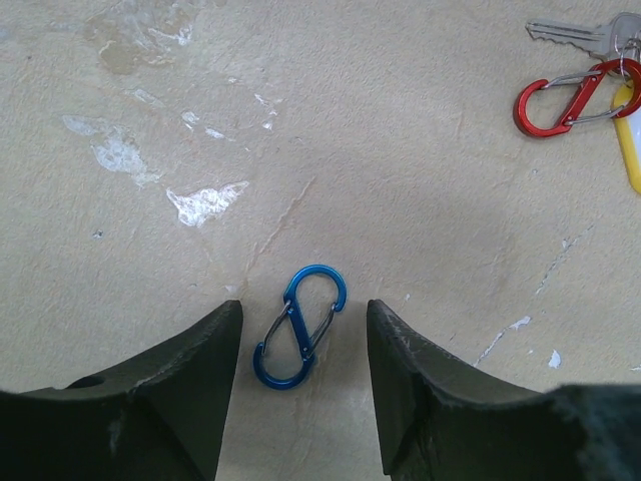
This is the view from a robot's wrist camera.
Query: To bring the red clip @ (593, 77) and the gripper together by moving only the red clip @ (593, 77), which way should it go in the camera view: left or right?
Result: left
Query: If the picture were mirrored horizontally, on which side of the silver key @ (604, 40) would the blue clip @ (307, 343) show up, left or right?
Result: right
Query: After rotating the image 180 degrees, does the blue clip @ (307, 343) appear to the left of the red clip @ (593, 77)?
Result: no
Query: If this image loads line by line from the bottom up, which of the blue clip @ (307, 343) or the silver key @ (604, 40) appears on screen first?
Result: the blue clip
